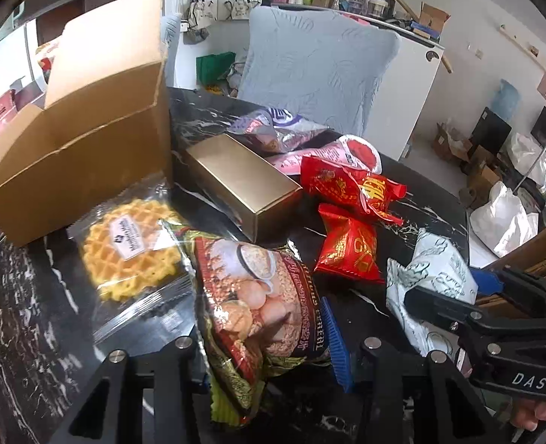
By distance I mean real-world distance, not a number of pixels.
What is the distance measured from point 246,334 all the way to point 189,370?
0.03m

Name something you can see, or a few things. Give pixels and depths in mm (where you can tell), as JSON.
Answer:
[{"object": "open cardboard box", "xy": [88, 134]}, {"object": "gold box", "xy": [239, 186], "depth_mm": 159}, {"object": "brown cereal packet", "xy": [254, 307], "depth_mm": 73}, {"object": "waffle pack", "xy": [133, 247], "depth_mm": 132}]

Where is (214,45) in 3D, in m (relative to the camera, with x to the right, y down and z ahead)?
(-0.564, -1.725, 1.715)

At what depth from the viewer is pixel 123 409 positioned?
4.0cm

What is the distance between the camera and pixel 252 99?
24.45 inches

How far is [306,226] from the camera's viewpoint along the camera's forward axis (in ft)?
0.62

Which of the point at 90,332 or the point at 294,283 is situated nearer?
the point at 294,283

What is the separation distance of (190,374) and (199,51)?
7.769 ft

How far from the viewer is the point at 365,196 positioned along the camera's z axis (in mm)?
158

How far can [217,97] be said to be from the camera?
0.36 metres

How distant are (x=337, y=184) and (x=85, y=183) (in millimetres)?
212

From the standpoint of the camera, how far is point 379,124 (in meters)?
1.34

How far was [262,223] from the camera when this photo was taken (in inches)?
6.17

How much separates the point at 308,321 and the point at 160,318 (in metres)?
0.11

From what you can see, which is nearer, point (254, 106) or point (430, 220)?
point (430, 220)

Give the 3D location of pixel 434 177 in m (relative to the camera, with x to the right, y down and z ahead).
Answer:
(1.315, -0.389, 1.535)

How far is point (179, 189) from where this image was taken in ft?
0.68

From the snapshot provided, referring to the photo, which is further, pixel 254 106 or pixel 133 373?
pixel 254 106
